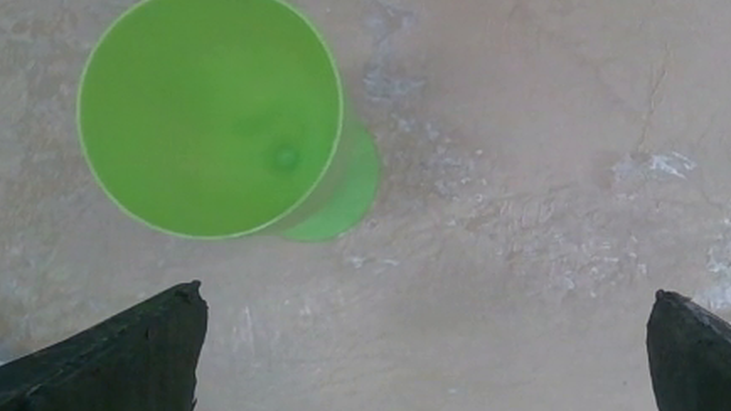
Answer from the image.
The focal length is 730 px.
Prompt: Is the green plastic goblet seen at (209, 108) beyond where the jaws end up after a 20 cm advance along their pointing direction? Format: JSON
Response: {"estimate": false}

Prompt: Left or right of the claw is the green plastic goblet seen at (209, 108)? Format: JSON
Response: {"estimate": "left"}

